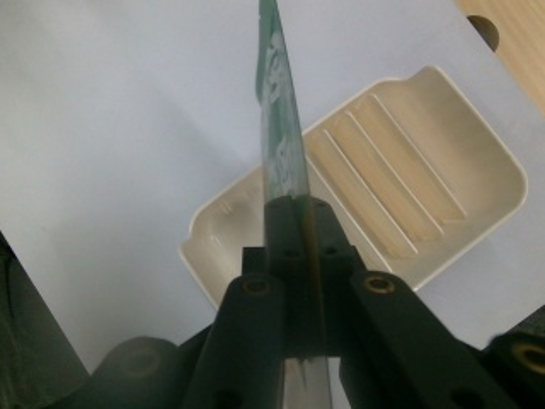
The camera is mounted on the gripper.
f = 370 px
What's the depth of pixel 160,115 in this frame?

35.9 cm

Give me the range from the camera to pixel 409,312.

6.5 cm

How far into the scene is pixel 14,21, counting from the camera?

36.7 cm

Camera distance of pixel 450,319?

34.6 cm

